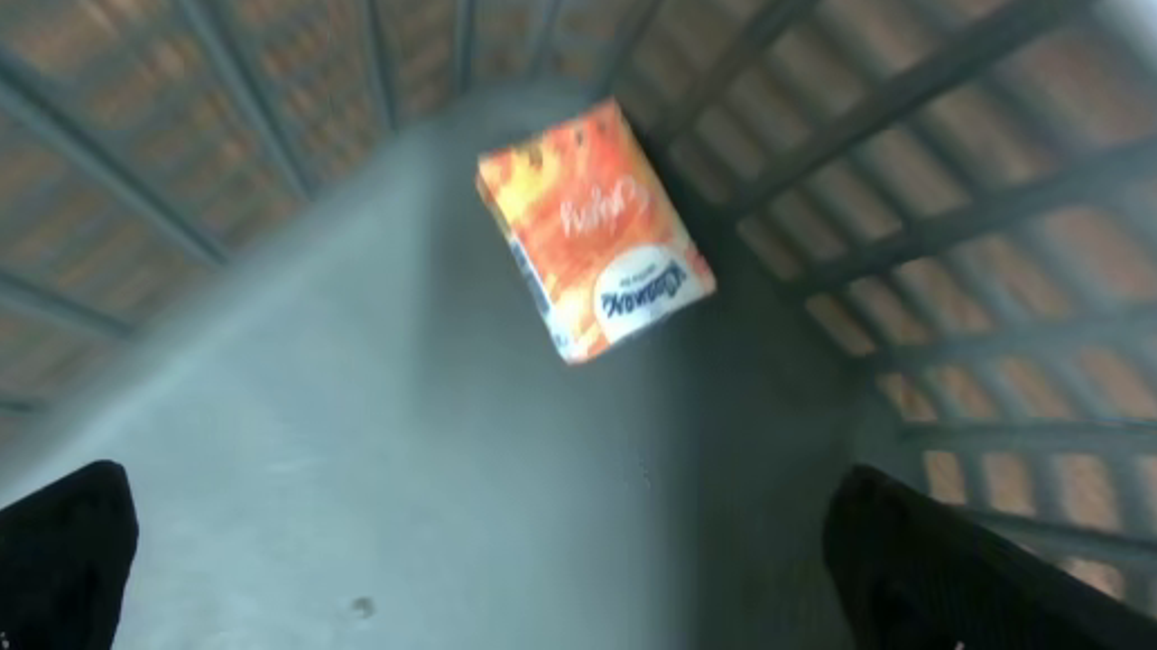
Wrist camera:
A grasp on the orange packet requires a jaw opening of about 58 millimetres.
